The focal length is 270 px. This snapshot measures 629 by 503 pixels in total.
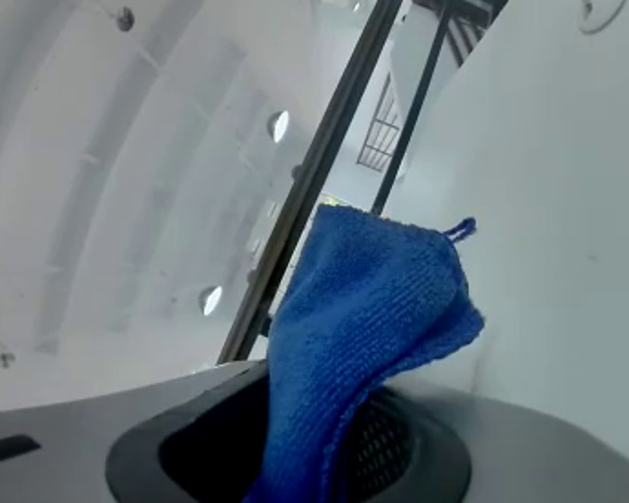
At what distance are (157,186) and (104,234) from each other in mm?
1132

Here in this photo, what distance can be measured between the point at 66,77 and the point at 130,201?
199.8 cm

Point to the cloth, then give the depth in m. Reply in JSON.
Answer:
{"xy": [350, 352], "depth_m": 0.082}

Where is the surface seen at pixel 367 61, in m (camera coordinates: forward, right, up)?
(0.722, 0.169, 0.576)

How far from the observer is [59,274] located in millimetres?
2764

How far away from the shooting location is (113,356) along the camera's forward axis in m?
3.74

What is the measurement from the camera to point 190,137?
412.7cm

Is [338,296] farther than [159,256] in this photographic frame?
No

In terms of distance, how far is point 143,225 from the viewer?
396.2cm

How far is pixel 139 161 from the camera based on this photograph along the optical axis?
339.2 centimetres

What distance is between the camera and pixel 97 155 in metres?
2.72

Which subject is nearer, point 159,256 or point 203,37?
point 203,37

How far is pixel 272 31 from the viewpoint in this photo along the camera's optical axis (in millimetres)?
3465

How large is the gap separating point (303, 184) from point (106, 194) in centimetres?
367.9

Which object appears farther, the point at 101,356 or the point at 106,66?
the point at 101,356

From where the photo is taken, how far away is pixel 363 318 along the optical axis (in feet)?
0.28

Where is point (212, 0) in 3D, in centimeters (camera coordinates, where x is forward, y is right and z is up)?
(301.7, -149.4, 374.9)

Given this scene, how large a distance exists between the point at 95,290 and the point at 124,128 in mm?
2429
